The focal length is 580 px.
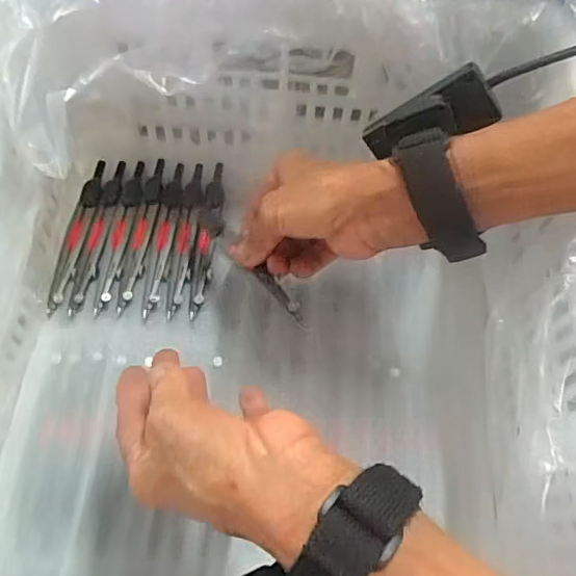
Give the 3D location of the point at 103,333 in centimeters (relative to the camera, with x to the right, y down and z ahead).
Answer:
(-12.6, 3.1, 39.9)

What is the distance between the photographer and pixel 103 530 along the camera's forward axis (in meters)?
0.357

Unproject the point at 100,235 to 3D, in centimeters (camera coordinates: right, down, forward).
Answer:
(-13.8, -3.9, 42.9)

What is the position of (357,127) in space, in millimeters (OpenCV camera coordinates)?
(50, -116, 422)

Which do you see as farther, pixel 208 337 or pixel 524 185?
pixel 208 337

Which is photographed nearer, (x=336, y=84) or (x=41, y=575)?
(x=41, y=575)

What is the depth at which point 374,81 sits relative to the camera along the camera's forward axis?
0.386 meters

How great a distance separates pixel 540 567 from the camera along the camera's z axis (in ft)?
1.015

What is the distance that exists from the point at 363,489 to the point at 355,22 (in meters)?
0.257

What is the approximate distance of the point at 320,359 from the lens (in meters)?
0.407

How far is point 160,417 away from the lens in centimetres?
23.5

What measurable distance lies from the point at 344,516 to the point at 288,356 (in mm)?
213

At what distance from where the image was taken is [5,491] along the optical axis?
1.102ft

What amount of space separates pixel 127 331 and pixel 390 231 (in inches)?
7.83

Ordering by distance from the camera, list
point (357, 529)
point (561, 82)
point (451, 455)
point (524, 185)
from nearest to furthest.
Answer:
point (357, 529)
point (524, 185)
point (561, 82)
point (451, 455)

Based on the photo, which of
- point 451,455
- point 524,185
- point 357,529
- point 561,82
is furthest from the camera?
point 451,455

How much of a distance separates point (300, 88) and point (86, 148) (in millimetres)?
171

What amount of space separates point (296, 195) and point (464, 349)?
0.167m

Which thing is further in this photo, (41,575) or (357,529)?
(41,575)

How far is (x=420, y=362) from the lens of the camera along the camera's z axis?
401mm

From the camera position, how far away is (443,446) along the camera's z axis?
374 millimetres

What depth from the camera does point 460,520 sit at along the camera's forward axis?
343mm

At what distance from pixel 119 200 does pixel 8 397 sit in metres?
0.164
